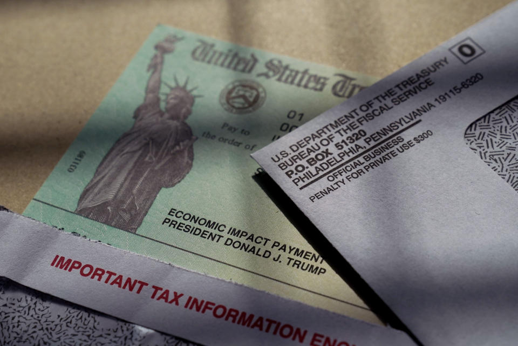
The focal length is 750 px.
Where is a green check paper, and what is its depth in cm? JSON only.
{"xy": [199, 166], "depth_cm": 22.4}
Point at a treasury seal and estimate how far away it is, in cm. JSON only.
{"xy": [242, 97], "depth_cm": 23.8}
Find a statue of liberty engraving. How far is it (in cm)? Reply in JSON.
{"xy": [143, 153], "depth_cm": 22.5}
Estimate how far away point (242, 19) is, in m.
0.259
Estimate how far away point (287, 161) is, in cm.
20.8
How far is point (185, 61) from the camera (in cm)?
24.7
